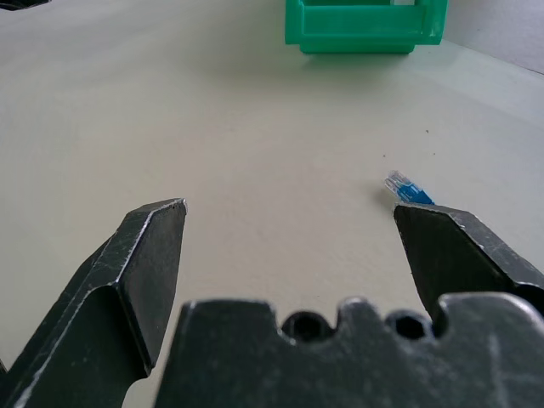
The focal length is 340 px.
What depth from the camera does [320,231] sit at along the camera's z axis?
201 millimetres

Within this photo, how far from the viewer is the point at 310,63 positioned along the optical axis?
302 mm

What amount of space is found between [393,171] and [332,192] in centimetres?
4.4

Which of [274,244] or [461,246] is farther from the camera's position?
[274,244]

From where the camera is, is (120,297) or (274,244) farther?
(274,244)

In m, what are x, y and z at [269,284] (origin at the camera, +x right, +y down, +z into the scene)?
(0.002, 0.044, 0.182)

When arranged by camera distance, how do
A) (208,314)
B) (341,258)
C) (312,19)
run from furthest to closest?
1. (312,19)
2. (341,258)
3. (208,314)

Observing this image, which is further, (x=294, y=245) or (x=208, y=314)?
(x=294, y=245)

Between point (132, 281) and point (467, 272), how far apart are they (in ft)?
0.217

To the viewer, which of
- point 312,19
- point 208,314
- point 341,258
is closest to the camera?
point 208,314

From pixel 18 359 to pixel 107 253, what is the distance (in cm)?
2.1

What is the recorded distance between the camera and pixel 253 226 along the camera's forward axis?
208 mm

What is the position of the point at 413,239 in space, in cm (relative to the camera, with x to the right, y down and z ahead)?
(4.0, 1.0, 9.1)

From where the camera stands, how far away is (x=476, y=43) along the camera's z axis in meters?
0.291

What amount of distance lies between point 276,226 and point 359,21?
0.178 m

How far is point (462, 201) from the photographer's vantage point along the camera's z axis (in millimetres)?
202

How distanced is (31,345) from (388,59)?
0.317 metres

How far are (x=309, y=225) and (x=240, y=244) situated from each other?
0.043 metres

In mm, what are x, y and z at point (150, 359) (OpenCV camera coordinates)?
(-23, 31, 66)

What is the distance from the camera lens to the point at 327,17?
0.260m

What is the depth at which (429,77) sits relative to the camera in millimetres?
273

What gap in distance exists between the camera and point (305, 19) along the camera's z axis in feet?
0.861

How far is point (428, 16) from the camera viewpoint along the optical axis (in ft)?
0.827
